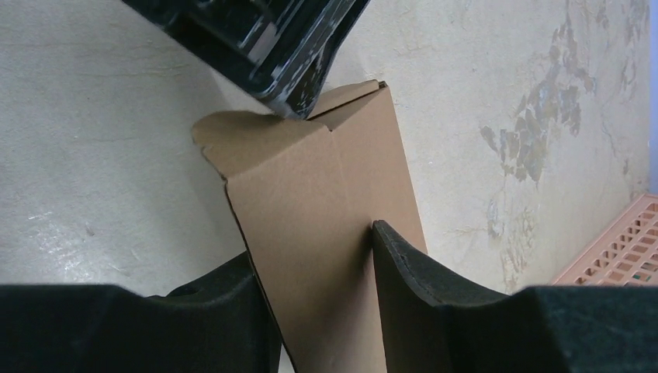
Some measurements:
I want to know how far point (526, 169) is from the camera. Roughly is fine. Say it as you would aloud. thirty-five centimetres
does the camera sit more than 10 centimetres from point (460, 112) yes
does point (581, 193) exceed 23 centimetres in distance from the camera yes
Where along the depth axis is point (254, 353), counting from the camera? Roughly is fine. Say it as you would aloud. eight centimetres
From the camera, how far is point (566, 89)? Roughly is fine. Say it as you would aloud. thirty-seven centimetres
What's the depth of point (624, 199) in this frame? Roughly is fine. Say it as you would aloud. forty-eight centimetres
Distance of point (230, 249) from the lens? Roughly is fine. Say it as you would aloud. twenty-two centimetres
